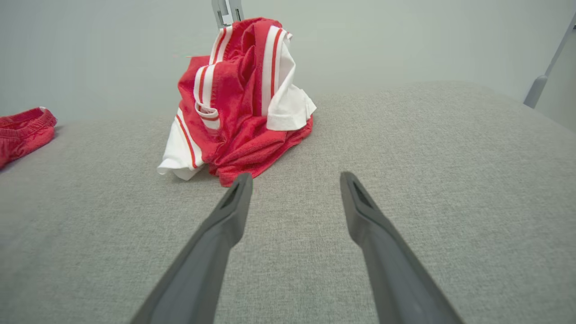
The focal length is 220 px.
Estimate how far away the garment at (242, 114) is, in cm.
23.7
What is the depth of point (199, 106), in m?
0.22
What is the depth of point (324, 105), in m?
0.36
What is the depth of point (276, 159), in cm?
24.9
